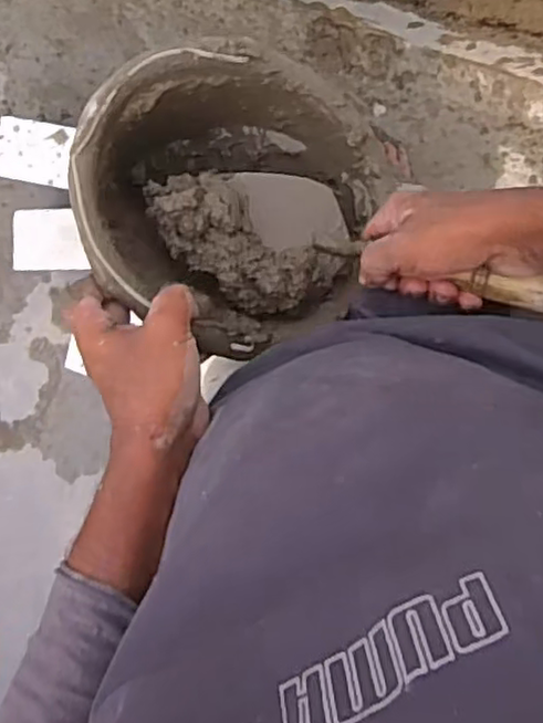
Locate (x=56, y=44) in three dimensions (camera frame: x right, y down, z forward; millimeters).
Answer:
(-387, -569, 1223)

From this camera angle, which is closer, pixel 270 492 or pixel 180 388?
pixel 270 492

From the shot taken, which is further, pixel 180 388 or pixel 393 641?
pixel 180 388

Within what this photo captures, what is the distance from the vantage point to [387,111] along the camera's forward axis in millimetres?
1274

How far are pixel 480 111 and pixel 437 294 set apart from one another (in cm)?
90.9

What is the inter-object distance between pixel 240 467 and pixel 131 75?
1.011 feet

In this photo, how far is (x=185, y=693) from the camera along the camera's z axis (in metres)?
0.275

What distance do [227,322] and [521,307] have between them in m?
0.200

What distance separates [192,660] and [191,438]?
0.179 m

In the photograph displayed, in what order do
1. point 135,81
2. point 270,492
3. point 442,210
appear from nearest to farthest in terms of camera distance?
point 270,492, point 442,210, point 135,81

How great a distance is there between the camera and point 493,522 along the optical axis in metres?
0.264

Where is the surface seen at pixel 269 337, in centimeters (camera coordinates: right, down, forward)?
(-0.2, -1.9, 53.1)

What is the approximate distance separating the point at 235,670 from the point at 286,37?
1157 mm

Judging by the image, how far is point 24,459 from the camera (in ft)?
4.579

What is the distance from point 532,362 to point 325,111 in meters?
0.267

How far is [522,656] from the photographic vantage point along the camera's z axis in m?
0.218

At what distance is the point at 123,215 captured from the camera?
567mm

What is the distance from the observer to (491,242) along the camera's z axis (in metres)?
0.455

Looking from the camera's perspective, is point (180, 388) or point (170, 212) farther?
point (170, 212)

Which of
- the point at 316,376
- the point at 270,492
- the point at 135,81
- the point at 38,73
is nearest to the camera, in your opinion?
the point at 270,492

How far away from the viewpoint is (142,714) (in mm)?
278

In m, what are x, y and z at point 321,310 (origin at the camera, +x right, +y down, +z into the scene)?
(0.038, -0.042, 0.565)

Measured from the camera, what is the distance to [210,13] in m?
1.194
